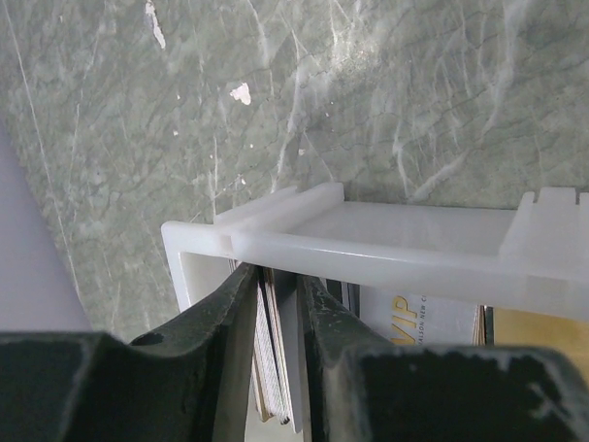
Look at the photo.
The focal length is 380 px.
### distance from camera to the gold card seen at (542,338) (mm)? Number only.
140

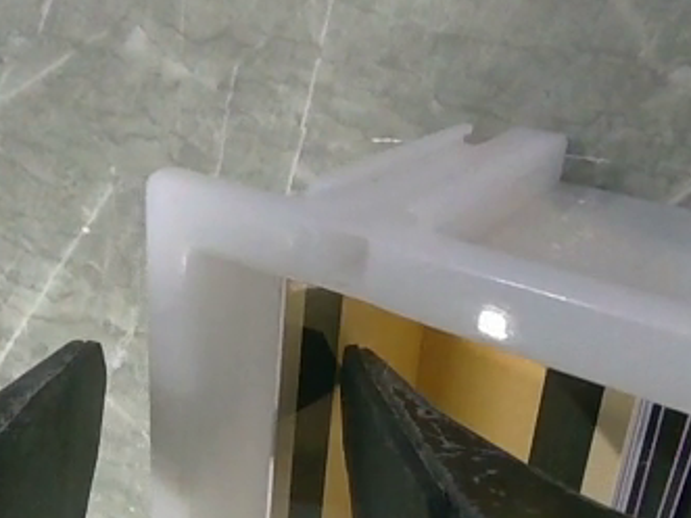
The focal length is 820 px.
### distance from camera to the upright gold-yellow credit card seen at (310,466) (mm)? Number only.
155

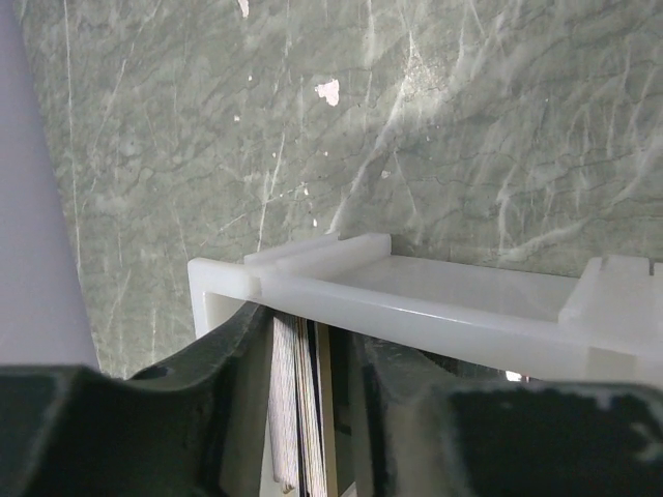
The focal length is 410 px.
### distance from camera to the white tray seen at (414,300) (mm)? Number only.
95

